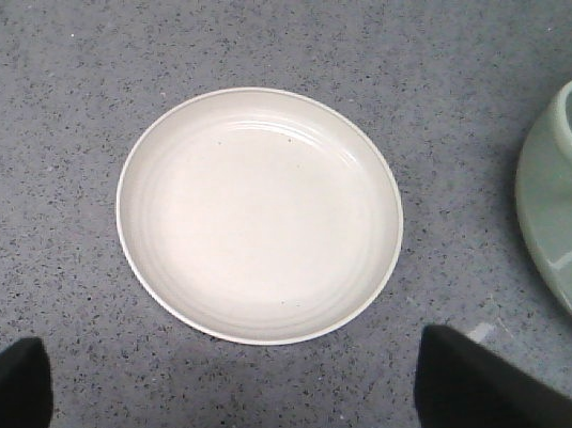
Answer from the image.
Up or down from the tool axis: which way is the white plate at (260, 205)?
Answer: down
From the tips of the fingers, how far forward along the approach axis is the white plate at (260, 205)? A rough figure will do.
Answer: 26 cm
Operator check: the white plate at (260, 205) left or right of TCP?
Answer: right
